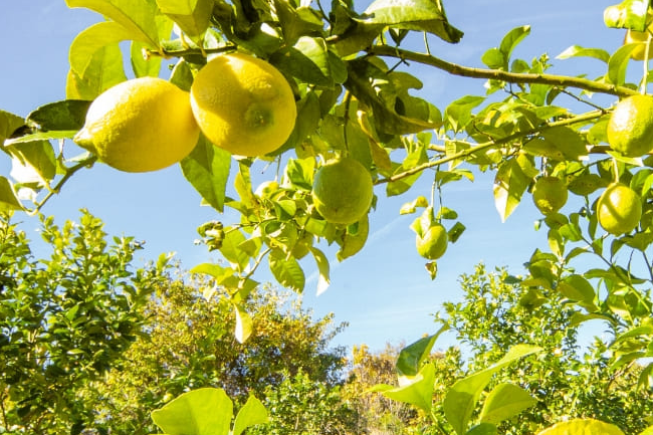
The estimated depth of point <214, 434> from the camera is 19 in.
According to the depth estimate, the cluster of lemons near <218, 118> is 18 in from the camera.
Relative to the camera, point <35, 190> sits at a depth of 20 in.
